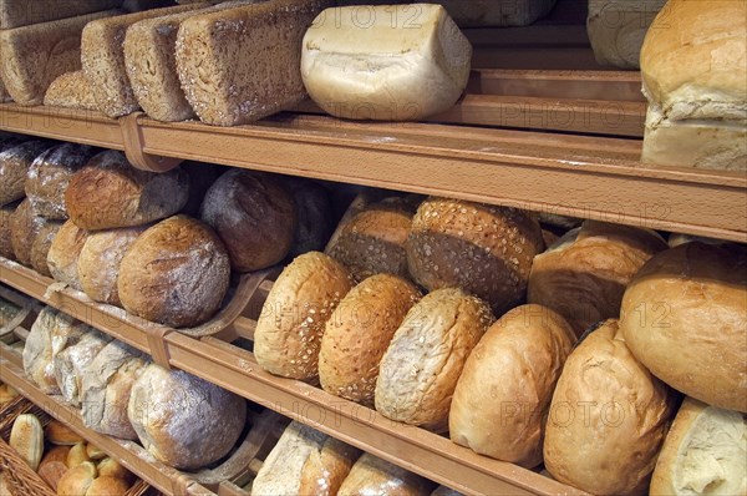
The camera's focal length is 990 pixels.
What depth does the camera see the seeded bread roll at [430, 358] at, in m?
1.274
I want to know how far the round bread loaf at [692, 322] is from the camera. [m]
1.078
Does the light brown bun at [511, 385] appear deeper in the image than point [654, 186]? Return a boolean.
true
nearer the camera? point [40, 10] or point [522, 333]
point [522, 333]
The seeded bread roll at [430, 358] is how far from the round bread loaf at [692, 322], in m?
0.342
How far is the light brown bun at [511, 385] from point [522, 333], in m?
0.066
Straight-line distance, point [40, 10] to point [654, 186], in m?
1.170
Give me the range from the camera to point [478, 168]. [m]
1.128
